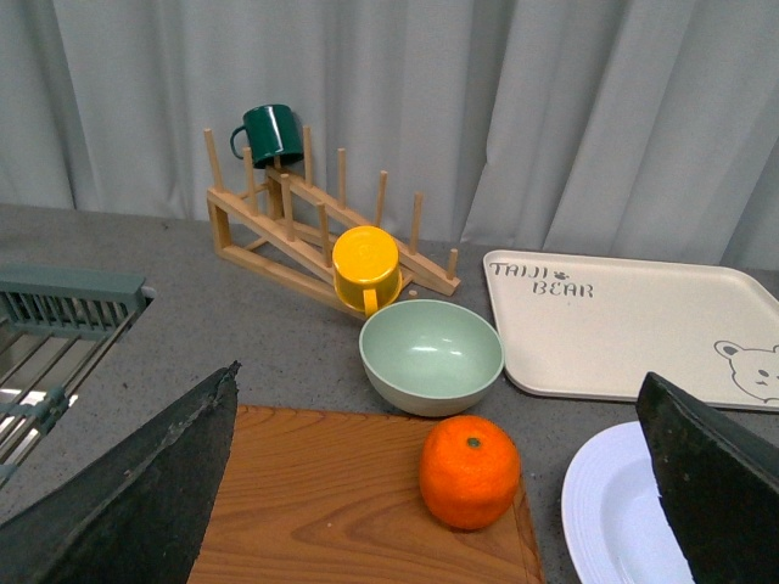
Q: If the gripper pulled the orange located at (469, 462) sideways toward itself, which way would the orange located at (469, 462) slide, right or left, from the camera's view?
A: left
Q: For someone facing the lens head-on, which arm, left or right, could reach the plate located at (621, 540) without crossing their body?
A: left
